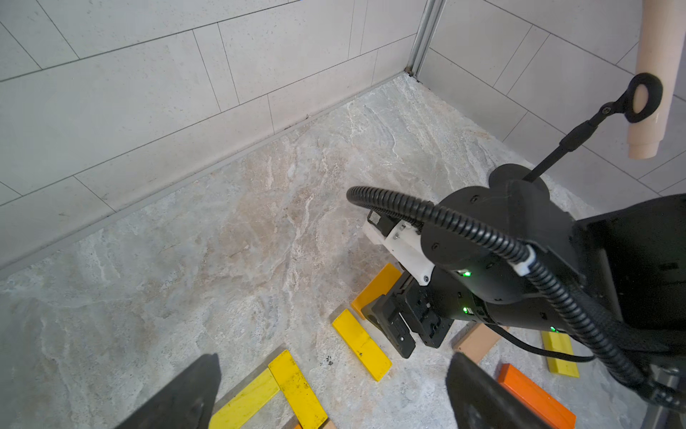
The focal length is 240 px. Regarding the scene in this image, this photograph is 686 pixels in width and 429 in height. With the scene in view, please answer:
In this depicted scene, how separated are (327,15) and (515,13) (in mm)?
385

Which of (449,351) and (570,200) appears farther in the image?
(570,200)

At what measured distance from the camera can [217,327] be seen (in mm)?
330

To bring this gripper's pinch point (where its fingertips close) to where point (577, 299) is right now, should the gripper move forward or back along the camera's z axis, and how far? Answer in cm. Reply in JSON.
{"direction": "forward", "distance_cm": 2.5}

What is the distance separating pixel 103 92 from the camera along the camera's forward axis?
0.31 meters

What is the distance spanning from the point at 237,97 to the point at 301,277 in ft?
1.05

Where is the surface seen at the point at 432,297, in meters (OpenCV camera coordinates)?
(0.100, 0.069, 0.240)

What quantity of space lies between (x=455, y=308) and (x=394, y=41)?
2.033 ft

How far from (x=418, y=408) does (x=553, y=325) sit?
0.23 meters

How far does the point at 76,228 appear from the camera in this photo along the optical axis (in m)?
0.38

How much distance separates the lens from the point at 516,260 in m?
0.11

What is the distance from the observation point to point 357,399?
0.30 metres

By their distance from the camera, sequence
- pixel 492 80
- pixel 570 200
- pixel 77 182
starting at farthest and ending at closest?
1. pixel 492 80
2. pixel 570 200
3. pixel 77 182

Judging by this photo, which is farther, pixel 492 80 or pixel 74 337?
pixel 492 80

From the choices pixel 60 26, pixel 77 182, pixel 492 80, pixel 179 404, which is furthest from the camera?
pixel 492 80

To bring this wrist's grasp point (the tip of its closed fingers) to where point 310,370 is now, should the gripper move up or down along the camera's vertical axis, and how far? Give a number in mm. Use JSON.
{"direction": "down", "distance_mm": 129}

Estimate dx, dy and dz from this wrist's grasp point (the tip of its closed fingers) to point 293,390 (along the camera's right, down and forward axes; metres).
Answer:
(-0.049, 0.139, 0.199)

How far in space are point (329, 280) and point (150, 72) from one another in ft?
1.22

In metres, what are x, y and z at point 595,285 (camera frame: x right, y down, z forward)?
(0.144, 0.031, 0.131)

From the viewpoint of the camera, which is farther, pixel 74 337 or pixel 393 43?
pixel 393 43

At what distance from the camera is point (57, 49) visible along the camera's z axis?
0.26 metres

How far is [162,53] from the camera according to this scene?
1.057 ft

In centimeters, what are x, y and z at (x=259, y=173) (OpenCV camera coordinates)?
(-14.1, -9.1, 45.8)

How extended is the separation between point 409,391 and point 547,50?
64.3 centimetres

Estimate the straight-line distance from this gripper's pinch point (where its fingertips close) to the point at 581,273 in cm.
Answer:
13.5

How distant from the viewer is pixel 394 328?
239mm

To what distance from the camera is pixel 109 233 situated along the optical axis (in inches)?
14.91
